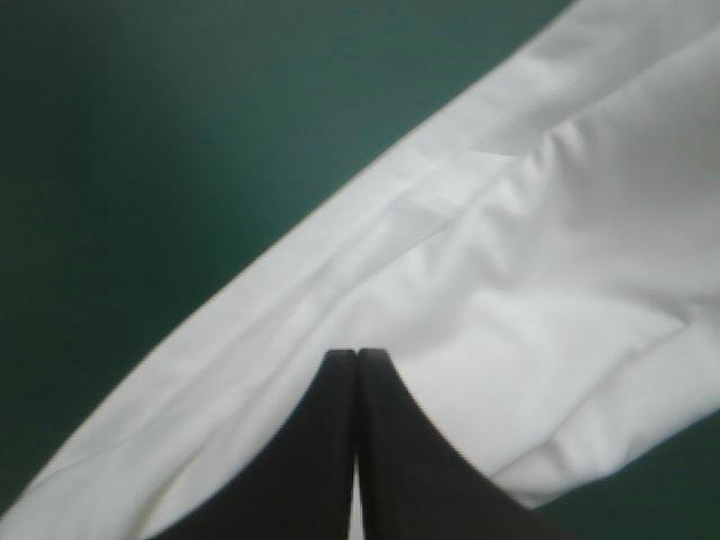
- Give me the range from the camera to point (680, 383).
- Looks like 7.9 in.
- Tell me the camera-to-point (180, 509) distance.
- I'd say 7.2 in.
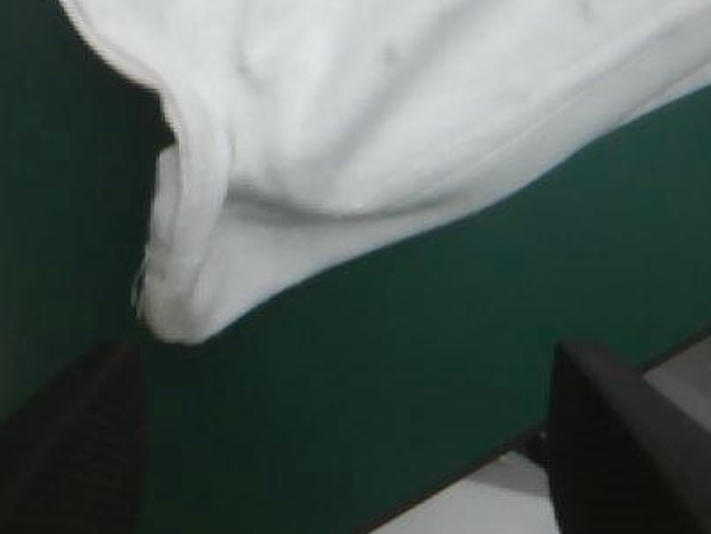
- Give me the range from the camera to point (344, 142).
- Looks like 6.8 in.
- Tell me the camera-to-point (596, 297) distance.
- I'd say 8.2 in.
